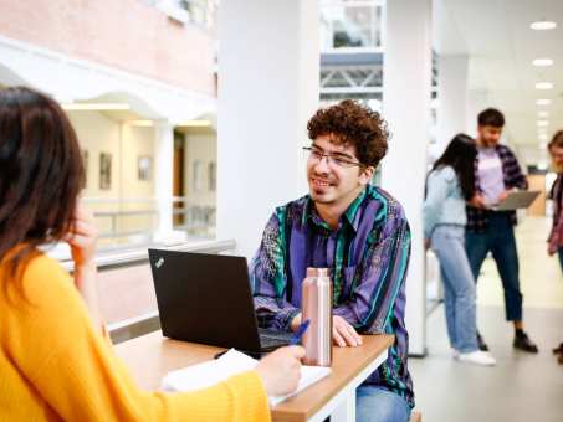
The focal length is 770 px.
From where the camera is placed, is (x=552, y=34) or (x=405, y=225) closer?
(x=405, y=225)

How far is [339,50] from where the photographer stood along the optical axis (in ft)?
42.7

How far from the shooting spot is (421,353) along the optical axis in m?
5.60

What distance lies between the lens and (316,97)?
3.77 metres

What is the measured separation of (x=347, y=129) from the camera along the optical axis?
2.36 meters

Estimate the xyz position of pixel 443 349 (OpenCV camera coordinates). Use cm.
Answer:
(124, 107, 589)

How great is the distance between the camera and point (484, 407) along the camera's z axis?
436cm

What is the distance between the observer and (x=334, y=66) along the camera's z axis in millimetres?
13910

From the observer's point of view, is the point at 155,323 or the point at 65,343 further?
the point at 155,323

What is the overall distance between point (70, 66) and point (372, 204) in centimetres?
1073

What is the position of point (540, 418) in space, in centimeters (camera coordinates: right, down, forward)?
(141, 113, 416)

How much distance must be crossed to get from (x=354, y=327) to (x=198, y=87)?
51.4 ft

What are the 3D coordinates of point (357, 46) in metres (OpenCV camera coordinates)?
(1.30, -2.82, 13.11)

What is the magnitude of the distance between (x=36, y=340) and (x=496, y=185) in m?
4.86

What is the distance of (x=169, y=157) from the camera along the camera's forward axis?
17339 mm

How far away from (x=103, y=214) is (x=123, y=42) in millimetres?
3138

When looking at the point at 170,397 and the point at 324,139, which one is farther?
the point at 324,139

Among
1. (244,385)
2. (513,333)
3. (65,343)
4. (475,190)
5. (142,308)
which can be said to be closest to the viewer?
(65,343)

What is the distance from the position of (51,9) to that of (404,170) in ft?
26.8

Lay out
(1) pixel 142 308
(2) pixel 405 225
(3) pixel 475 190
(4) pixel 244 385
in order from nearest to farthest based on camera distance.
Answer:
(4) pixel 244 385, (2) pixel 405 225, (3) pixel 475 190, (1) pixel 142 308

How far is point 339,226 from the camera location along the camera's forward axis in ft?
7.76

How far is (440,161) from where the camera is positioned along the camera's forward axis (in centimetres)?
539

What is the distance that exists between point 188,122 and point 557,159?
15334mm
